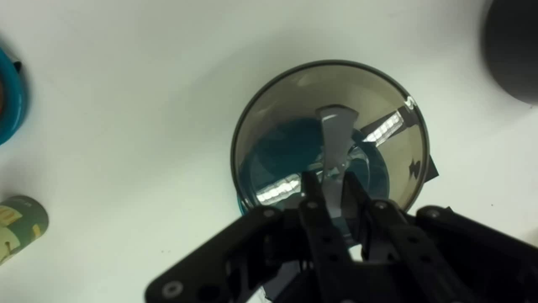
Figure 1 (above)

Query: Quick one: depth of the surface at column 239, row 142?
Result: approximately 18.5 cm
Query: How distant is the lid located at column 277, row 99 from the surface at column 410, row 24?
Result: approximately 12.2 cm
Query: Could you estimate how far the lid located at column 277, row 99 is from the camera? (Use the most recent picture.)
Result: approximately 17.7 cm
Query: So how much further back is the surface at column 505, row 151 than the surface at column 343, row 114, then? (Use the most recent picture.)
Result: approximately 8.6 cm
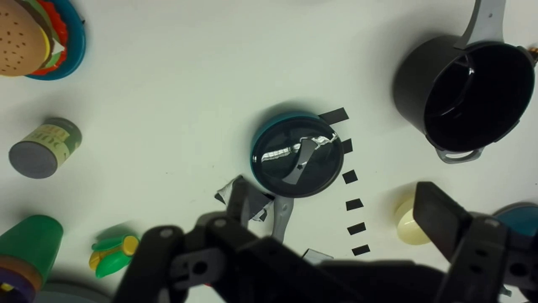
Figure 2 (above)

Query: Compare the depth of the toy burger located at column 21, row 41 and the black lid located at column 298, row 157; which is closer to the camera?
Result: the toy burger
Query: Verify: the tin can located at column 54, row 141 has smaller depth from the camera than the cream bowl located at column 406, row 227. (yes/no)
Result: yes
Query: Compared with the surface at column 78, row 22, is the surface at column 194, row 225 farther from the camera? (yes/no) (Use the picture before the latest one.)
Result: yes
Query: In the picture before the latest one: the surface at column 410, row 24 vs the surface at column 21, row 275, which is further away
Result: the surface at column 21, row 275
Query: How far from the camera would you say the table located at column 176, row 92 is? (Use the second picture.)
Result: approximately 35.4 cm
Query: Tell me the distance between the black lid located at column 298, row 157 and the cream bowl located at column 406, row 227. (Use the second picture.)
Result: approximately 24.4 cm
